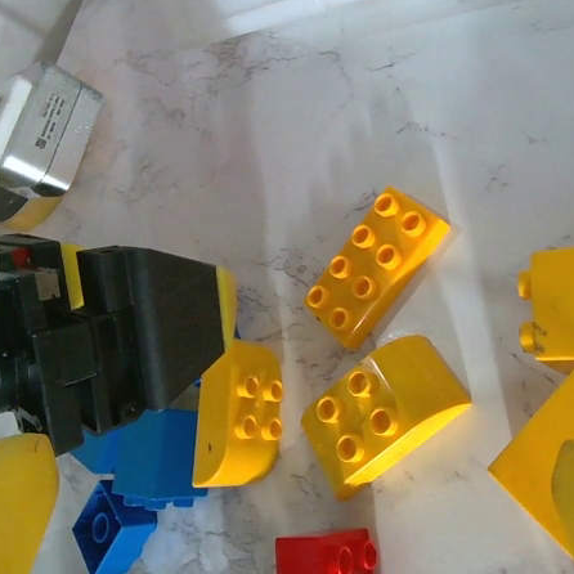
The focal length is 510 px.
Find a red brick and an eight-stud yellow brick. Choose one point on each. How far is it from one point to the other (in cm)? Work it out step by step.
Red brick: pixel (328, 555), depth ~ 16.3 cm
Eight-stud yellow brick: pixel (377, 265), depth ~ 20.5 cm
Gap across the image ~ 9.7 cm
Depth gap = 20.5 - 16.3 = 4.2 cm
Total distance = sqrt(gap across the image**2 + depth gap**2) = sqrt(9.7**2 + 4.2**2) = 10.6 cm
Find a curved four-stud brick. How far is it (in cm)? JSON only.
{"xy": [386, 409], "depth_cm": 17.1}
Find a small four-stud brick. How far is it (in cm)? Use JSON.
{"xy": [238, 413], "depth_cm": 20.6}
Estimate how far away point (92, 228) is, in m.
0.387
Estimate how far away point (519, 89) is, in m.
0.200
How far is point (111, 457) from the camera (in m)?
0.248
